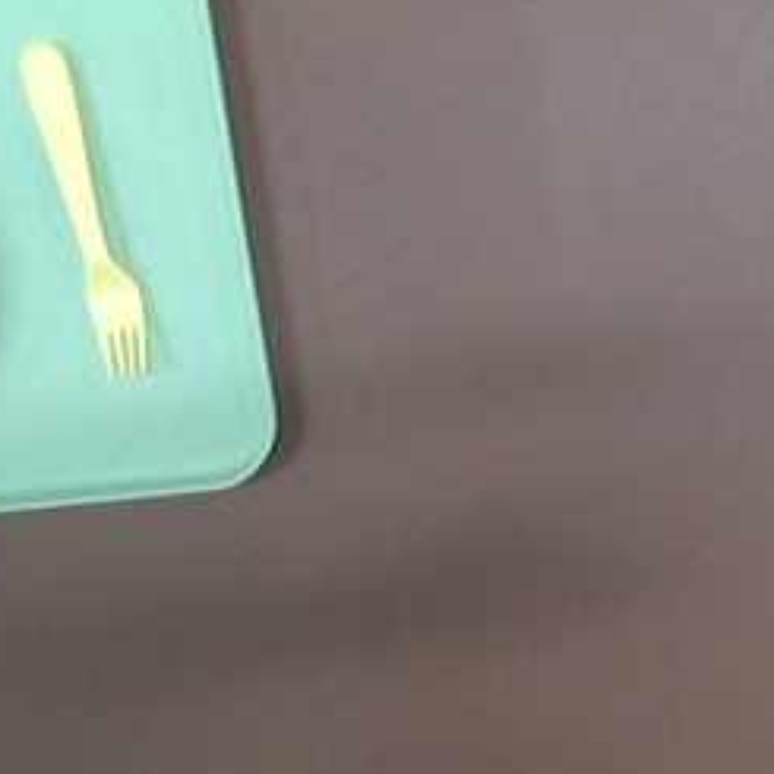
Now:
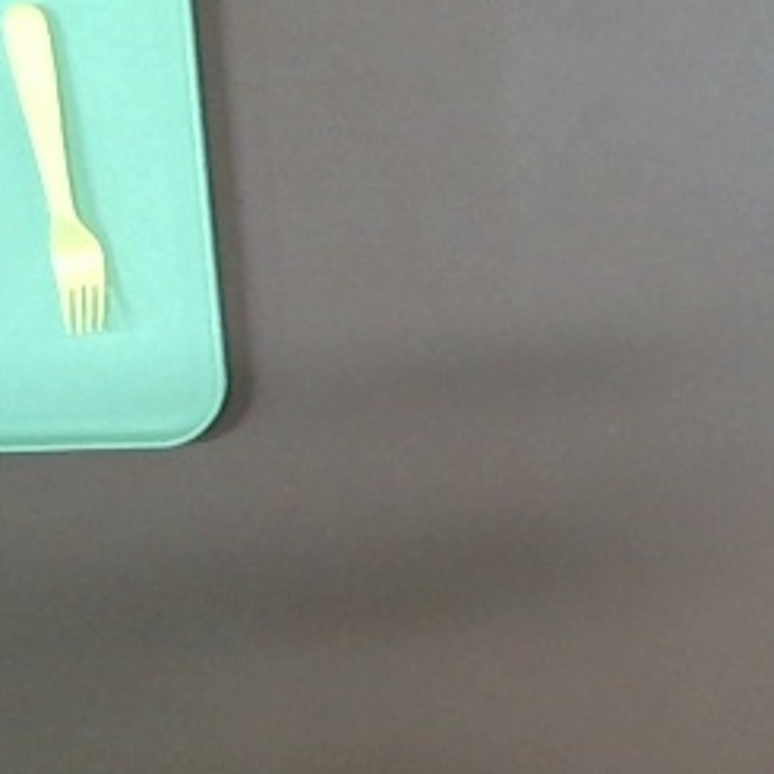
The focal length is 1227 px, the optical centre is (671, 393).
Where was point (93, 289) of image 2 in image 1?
[132, 331]
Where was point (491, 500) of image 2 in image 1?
[557, 519]
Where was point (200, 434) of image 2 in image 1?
[253, 473]
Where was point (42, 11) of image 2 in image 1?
[60, 49]
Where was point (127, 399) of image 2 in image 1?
[176, 442]
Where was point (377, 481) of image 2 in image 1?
[439, 508]
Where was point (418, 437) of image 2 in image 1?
[478, 459]
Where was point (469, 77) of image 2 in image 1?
[504, 83]
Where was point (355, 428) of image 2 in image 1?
[412, 454]
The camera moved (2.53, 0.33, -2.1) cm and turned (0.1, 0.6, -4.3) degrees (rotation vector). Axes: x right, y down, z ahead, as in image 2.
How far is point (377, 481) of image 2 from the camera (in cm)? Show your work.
In image 1: (439, 508)
Lens distortion: small
Corrected for the turn = (439, 508) rotated by (-0.1, -0.6, 4.3) degrees = (418, 492)
Parallax in x = 418 - 377 = 41 px
Pixels from centre = 418 - 671 = -253 px
Depth = (focal length * move right - pixels from centre * move ahead) / parallax = (1227 * 2.53 - (-253) * (-2.1)) / 41 = (3104.31 - 531.3) / 41 = 2573.01 / 41 = 62.8 cm
